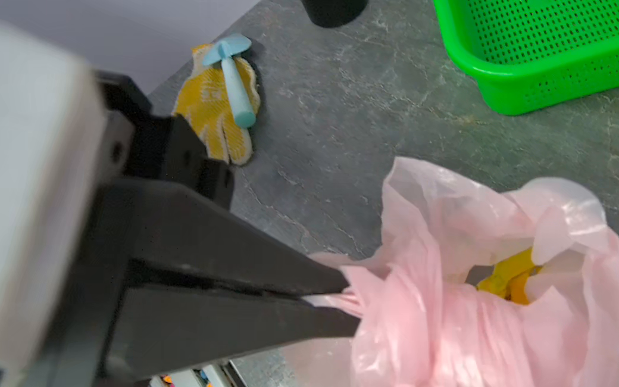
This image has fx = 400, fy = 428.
Taking depth into account, what's the distance between the spot at pixel (405,109) and the spot at pixel (311,196)?
(A) 3.2 centimetres (B) 8.8 centimetres (C) 14.7 centimetres (D) 5.3 centimetres
-> C
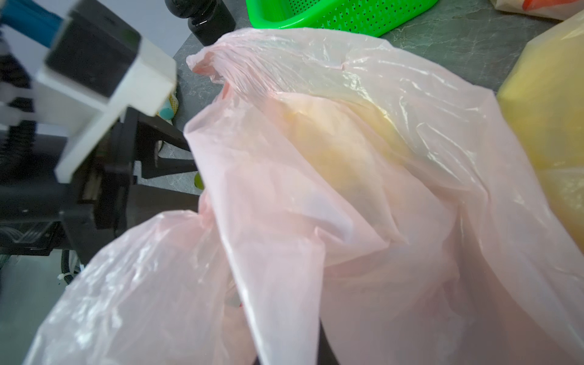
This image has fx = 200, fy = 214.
Taking depth into account, what's the distance between the spot at pixel (422,48) and the spot at pixel (252,47)?
(A) 43.3 centimetres (B) 21.8 centimetres
-> B
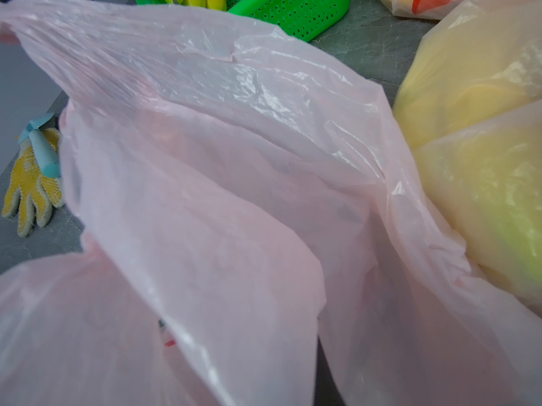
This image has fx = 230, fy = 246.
Taking depth into account, what's the distance between the tied bag at (498,167) and the glove at (32,182)?
(A) 58.5 centimetres (B) 29.2 centimetres (C) 14.6 centimetres (D) 117.2 centimetres
-> A
